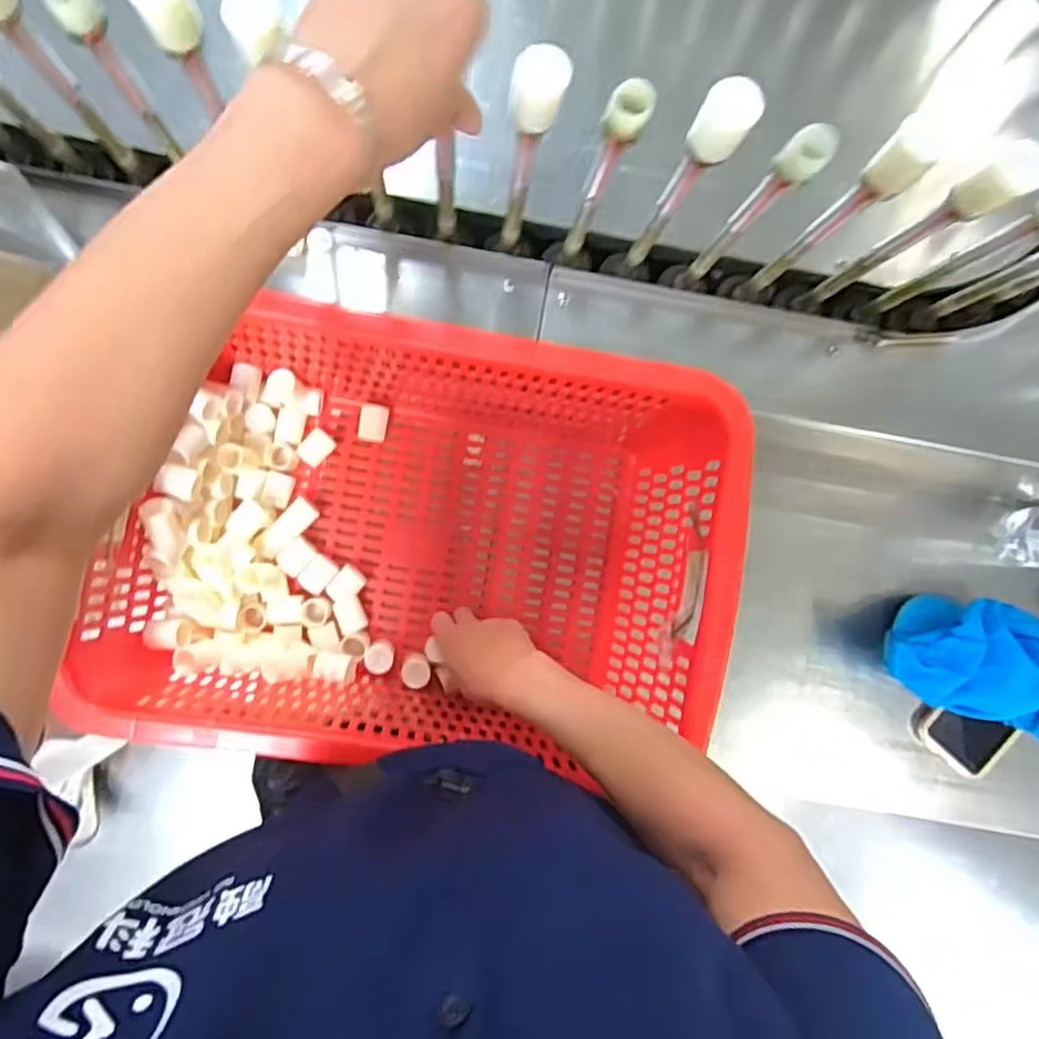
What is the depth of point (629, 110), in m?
0.356
